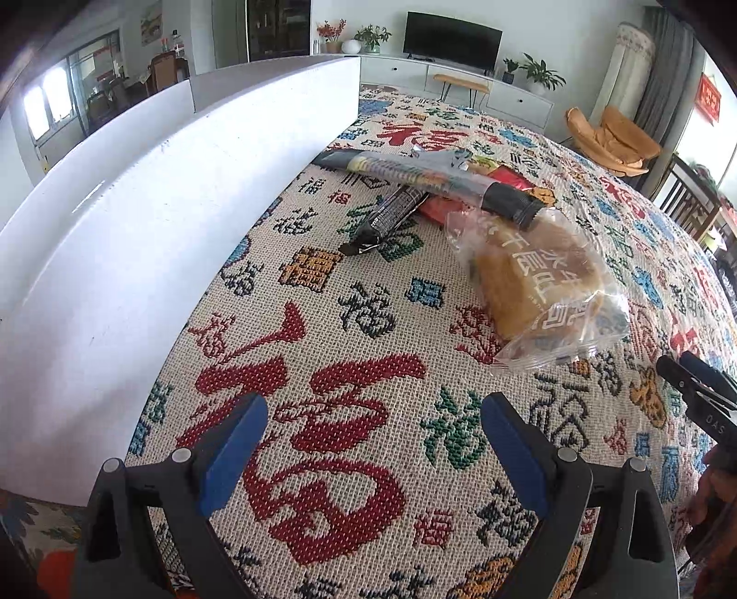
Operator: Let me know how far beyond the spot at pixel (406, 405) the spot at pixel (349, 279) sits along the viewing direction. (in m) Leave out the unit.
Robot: 0.039
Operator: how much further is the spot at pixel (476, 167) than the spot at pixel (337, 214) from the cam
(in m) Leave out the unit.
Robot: 0.042
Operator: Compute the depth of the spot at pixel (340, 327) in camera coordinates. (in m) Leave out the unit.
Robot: 0.155
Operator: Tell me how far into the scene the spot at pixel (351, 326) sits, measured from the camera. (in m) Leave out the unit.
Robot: 0.157
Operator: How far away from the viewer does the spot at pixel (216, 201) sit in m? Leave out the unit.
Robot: 0.142
